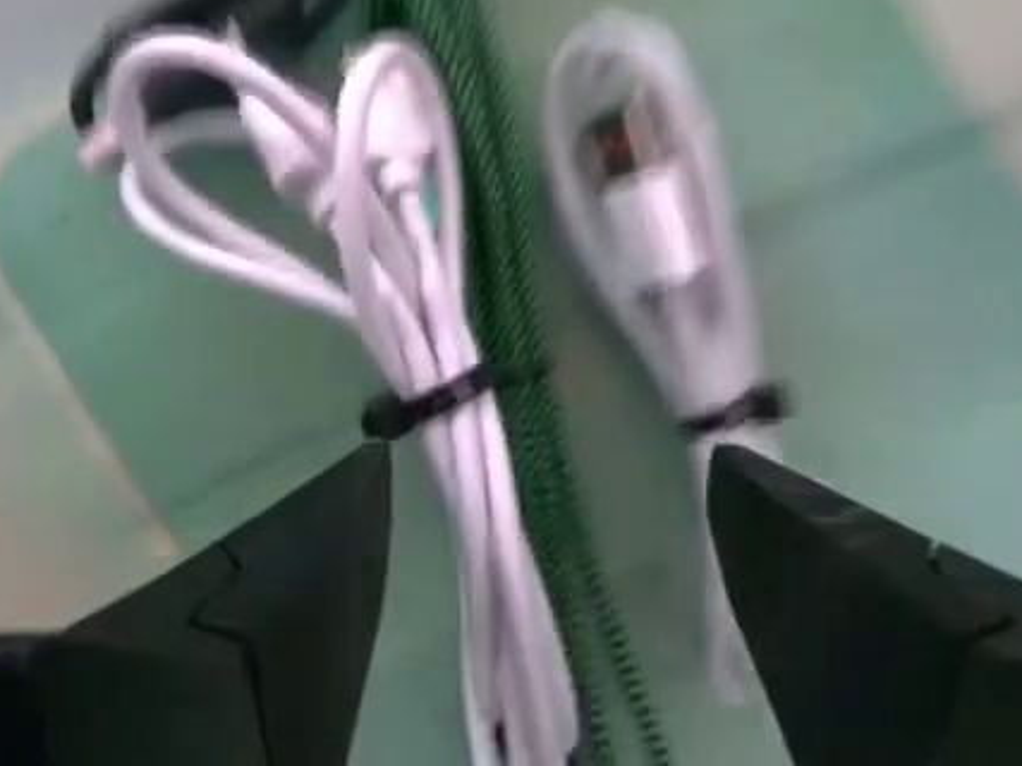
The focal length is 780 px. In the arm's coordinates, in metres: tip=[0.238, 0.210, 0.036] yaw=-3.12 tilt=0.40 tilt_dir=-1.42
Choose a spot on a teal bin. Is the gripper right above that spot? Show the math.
Teal bin: pixel (956, 360)
Spot straight below the gripper: (552, 466)
Gap right in the image ≈ 0.068 m
Gap up in the image ≈ 0.017 m
Image right, in the arm's axes = (cos(yaw), sin(yaw)) = (cos(-3.12), sin(-3.12)) = (-1.000, -0.022)
Image up, in the arm's axes = (-sin(yaw), cos(yaw)) = (0.022, -1.000)
Move = gap right × image right + gap up × image up = 0.068 × (-1.000, -0.022) + 0.017 × (0.022, -1.000) = (-0.068, -0.018) m
New position = tip + move = (0.238, 0.210) + (-0.068, -0.018) = (0.170, 0.192) m
Length of the move = √((-0.068)² + (-0.018)²) = 0.070 m
Lined up (within 0.02 m)? 0.070 ≥ 0.02, so no
